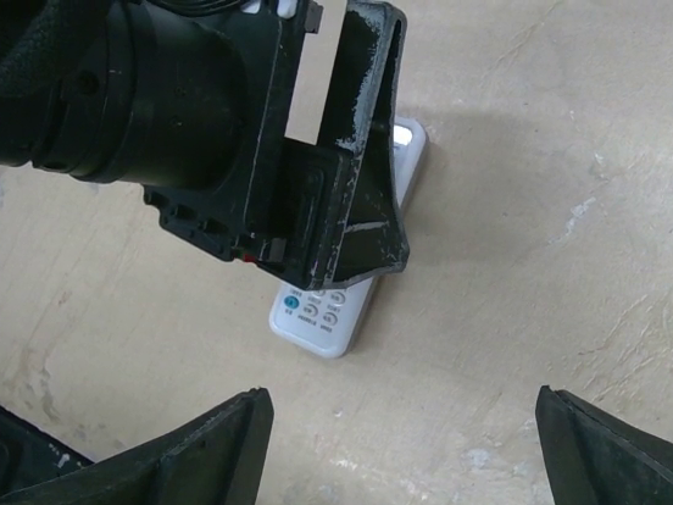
For this frame, decide whether the end effector is aligned with the slim white remote control near (312,317) to within 0.047 m. (yes/no)
Answer: No
Approach-axis distance from fingertips to the slim white remote control near (312,317), please.
Answer: Along the tool axis, the slim white remote control near (312,317) sits beyond the tool tip by 0.10 m.
